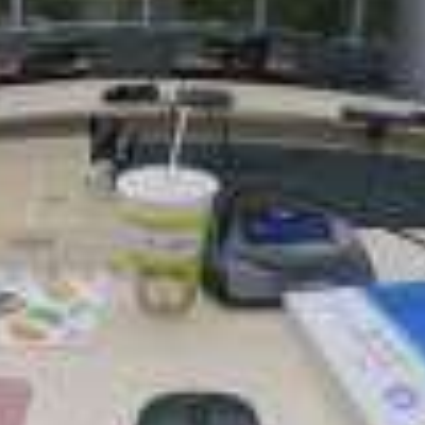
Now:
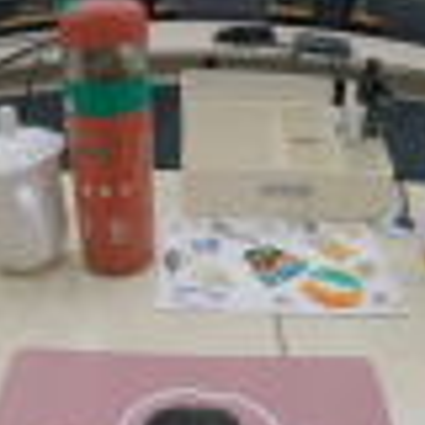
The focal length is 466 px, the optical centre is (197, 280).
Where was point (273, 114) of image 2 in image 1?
[38, 176]
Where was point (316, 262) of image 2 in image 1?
[35, 304]
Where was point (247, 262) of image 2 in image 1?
out of view
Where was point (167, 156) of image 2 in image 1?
hidden
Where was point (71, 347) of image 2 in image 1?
out of view
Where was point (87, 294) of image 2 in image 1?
out of view
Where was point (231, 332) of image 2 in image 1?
out of view
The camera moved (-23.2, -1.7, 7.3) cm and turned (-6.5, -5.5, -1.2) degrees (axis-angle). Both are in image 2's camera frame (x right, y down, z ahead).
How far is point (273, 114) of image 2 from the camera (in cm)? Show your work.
In image 1: (38, 176)
Lens distortion: too large to triangulate
Depth by eye ~ 49.1 cm
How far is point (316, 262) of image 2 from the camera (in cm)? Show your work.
In image 1: (35, 304)
Lens distortion: too large to triangulate
Depth by eye ~ 41.6 cm
